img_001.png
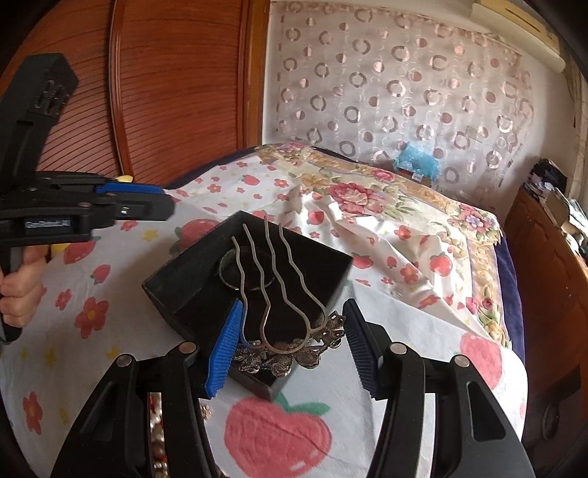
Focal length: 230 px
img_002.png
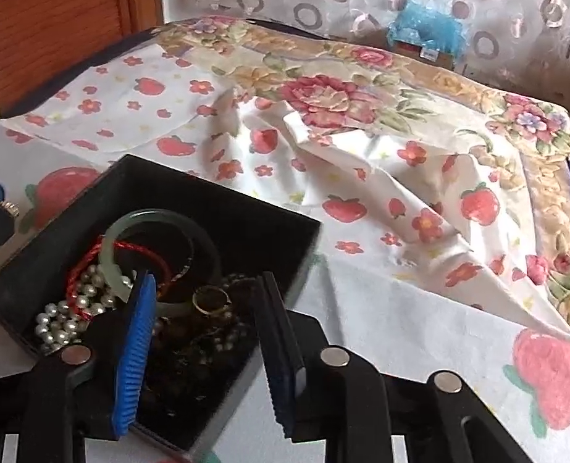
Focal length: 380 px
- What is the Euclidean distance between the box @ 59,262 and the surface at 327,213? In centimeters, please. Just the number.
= 50.3
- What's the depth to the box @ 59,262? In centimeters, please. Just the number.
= 18.8
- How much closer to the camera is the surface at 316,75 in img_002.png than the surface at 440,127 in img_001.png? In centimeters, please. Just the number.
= 27.5
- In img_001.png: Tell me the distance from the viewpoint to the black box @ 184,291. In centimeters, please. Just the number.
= 19.6
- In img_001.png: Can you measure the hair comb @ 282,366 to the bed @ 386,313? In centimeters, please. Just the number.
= 15.2
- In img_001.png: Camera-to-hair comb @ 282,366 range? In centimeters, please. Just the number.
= 9.7
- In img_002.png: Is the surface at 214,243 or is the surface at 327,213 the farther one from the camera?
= surface at 327,213
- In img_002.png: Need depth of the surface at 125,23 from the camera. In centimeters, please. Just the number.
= 106.1
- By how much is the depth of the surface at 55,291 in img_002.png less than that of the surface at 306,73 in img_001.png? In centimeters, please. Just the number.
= 135.3
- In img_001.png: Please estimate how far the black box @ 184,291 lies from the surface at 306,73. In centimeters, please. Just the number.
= 208.0
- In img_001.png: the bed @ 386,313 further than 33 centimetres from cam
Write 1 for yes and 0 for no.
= 0
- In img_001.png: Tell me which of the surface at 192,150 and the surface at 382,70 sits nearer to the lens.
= surface at 192,150
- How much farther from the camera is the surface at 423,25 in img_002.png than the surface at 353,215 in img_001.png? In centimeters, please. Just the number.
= 71.1
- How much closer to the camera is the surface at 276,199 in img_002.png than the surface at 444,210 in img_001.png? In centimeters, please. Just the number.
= 27.6
